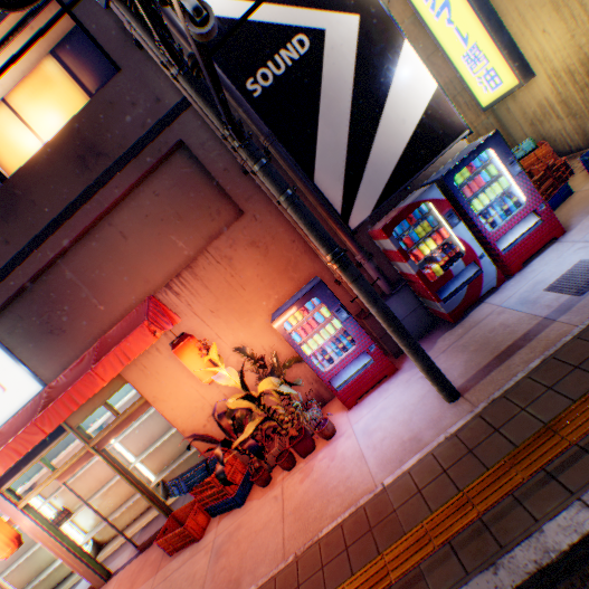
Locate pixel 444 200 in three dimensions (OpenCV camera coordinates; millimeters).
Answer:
(2393, -1478, 5723)

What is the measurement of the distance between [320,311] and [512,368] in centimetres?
327

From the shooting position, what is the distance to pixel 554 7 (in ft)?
22.3

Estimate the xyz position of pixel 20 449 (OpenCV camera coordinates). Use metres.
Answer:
(-4.52, 2.58, 5.89)

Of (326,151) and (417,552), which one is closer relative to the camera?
(417,552)

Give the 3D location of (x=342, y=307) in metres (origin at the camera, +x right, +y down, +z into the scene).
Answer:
(0.80, 0.23, 5.85)

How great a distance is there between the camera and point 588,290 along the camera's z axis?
4.41 m

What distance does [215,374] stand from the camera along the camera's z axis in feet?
20.1

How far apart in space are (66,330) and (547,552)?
771 cm

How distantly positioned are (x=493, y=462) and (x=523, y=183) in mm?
4491

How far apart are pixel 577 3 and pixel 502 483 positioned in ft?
26.8

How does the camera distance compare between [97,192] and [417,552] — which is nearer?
[417,552]

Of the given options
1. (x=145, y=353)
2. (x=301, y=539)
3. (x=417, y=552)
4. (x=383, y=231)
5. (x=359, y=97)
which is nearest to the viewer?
(x=417, y=552)

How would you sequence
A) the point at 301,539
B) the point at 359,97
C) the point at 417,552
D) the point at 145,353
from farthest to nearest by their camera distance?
the point at 145,353
the point at 359,97
the point at 301,539
the point at 417,552

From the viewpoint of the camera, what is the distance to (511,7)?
7481mm

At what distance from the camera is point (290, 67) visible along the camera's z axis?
6.06 metres

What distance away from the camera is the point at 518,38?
25.6 ft

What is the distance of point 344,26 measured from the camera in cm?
602

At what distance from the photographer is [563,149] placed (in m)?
8.67

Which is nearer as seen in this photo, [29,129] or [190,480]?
[190,480]

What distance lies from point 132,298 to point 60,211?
1873 millimetres

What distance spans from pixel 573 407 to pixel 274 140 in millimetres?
5380

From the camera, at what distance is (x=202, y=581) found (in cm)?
508
